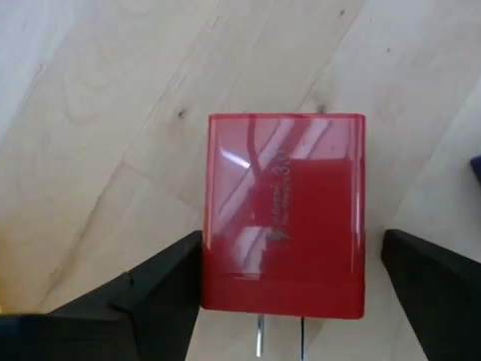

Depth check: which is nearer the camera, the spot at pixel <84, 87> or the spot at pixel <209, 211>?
spot at pixel <209, 211>

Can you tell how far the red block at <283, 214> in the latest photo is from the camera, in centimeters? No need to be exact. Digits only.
8

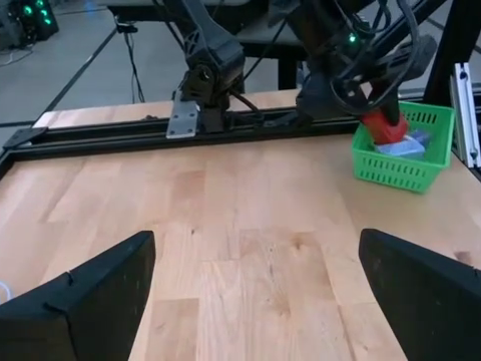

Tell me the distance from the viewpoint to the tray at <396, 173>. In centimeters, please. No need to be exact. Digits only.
43

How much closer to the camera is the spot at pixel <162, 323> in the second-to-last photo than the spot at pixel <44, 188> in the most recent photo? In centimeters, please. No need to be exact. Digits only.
42

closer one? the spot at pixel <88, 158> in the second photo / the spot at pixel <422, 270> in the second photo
spot at pixel <422, 270> in the second photo

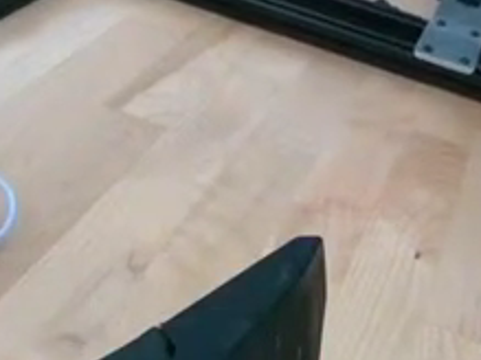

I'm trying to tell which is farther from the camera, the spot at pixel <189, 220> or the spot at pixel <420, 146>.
spot at pixel <420, 146>

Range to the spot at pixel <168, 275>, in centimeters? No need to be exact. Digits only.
39

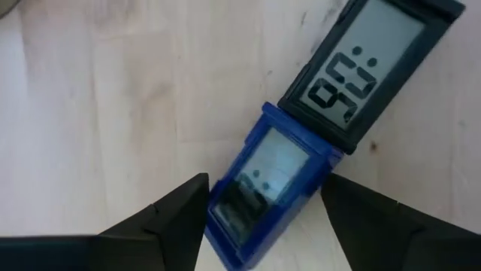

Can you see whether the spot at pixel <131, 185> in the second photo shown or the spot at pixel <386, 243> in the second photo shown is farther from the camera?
spot at pixel <131, 185> in the second photo shown

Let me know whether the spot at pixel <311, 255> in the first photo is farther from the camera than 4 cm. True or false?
true

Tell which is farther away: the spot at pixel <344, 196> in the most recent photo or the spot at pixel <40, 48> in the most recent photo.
spot at pixel <40, 48> in the most recent photo

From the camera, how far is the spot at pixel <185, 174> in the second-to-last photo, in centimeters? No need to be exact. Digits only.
45

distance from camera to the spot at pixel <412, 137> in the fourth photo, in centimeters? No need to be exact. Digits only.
10

